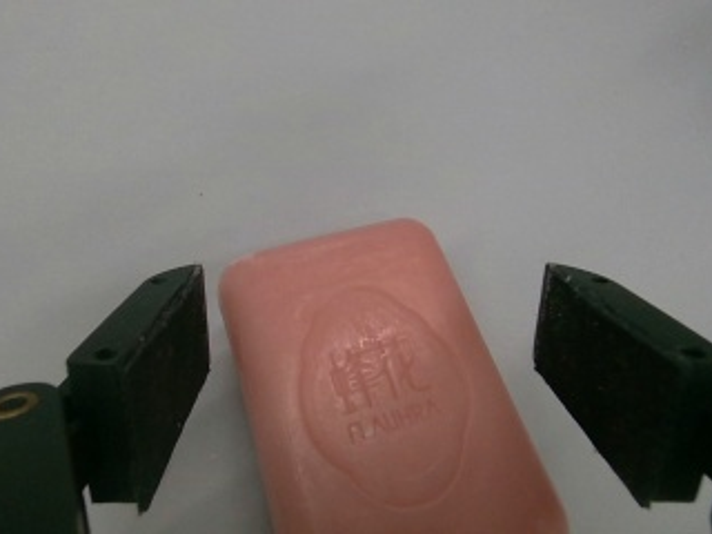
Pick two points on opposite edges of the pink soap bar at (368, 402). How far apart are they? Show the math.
Physical size ≈ 4.8 cm
Edges: (255, 429), (495, 372)
Size in pixels = sqrt((495 - 255)^2 + (429 - 372)^2) = 247 px
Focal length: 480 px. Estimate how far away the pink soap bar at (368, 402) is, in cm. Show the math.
Depth = focal length * physical size / size in pixels = 480 * 4.8 / 247 = 9.3 cm
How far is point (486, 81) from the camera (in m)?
0.175
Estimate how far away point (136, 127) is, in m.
0.157
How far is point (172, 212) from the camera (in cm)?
14.3
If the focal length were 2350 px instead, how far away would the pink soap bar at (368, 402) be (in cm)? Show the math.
Depth = focal length * physical size / size in pixels = 2350 * 4.8 / 247 = 45.7 cm
